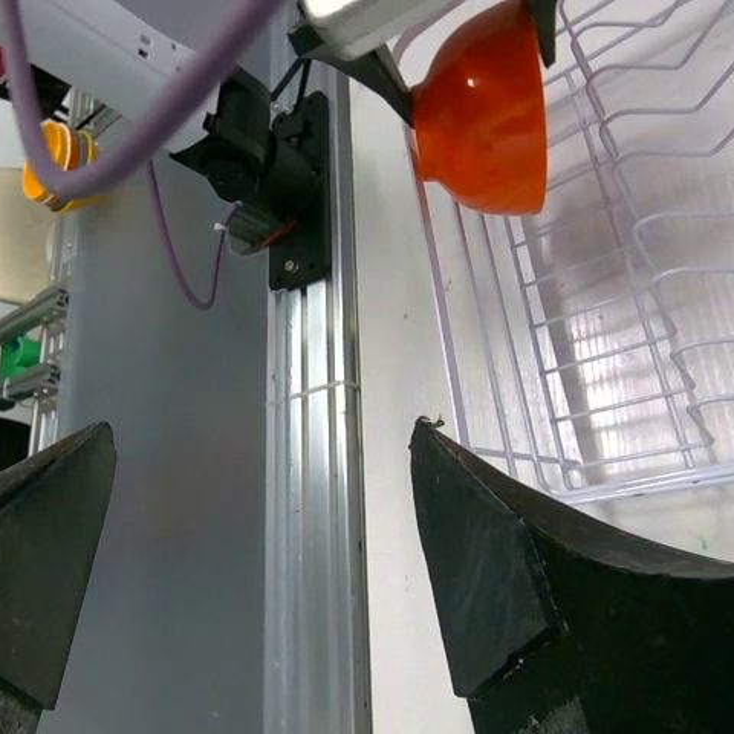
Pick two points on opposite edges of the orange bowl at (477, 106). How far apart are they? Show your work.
True size ≈ 6.5 cm
Edge pixels: (413, 114), (544, 105)
Size in the image = √((544 - 413)² + (114 - 105)²) = 131 px
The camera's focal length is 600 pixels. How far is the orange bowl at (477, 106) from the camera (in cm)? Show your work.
Depth = focal length · true size / size in the image = 600 · 6.5 / 131 = 29.8 cm
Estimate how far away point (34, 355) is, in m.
0.94
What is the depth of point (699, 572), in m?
0.06
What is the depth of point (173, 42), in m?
0.42
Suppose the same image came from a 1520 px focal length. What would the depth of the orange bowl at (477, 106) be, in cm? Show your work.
Depth = focal length · true size / size in the image = 1520 · 6.5 / 131 = 75.4 cm
